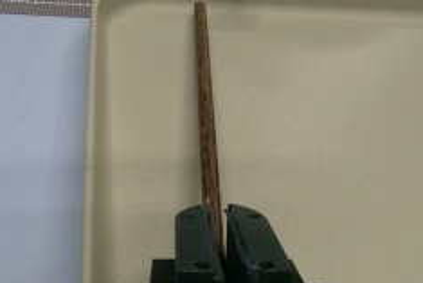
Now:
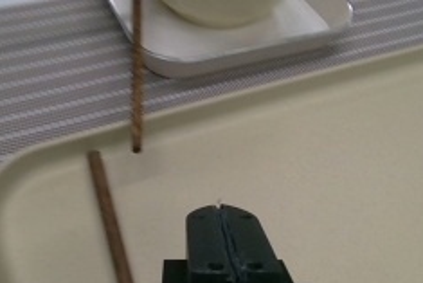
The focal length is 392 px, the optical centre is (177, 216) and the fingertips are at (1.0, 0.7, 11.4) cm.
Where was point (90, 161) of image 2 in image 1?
[196, 10]
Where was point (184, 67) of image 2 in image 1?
out of view
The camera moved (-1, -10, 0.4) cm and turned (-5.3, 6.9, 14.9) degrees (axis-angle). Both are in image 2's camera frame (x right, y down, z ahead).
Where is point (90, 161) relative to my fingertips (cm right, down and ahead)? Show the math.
Match in image 1: (196, 10)
Lens distortion: small
With the camera's turn undone = (196, 10) rotated by (5.3, -6.9, -14.9) degrees = (87, -32)
Disparity in y = -32 - 161 = -193 px
Pixels from centre = -32 - 216 = -248 px
Depth = (focal length × move down - pixels from centre × move ahead) / disparity = (392 × (-10) - (-248) × 0.4) / (-193) = (-3920 - (-99.2)) / (-193) = -3820.8 / (-193) = 19.8 cm
Right of the camera = (x - centre x) × depth / focal length = (90 - 177) × 19.8 / 392 = -4.4 cm
Down from the camera = (y - centre y) × depth / focal length = (161 - 216) × 19.8 / 392 = -2.8 cm
Offset = (right, down, depth) - fingertips = (-4.4, -2.8, 19.8) - (1.0, 0.7, 11.4) = (-5.4, -3.5, 8.4) cm
Between the fingers? no
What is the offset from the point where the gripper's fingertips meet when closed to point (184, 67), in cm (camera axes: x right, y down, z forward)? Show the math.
Match in image 1: out of view, so can't triangulate
Estimated depth ≈ 22.3 cm
Right of the camera = (x - centre x) × depth / focal length = (184 - 177) × 22.3 / 392 = 0.4 cm
Down from the camera = (y - centre y) × depth / focal length = (67 - 216) × 22.3 / 392 = -8.5 cm
Offset = (right, down, depth) - fingertips = (0.4, -8.5, 22.3) - (1.0, 0.7, 11.4) = (-0.6, -9.2, 10.9) cm
Between the fingers? no
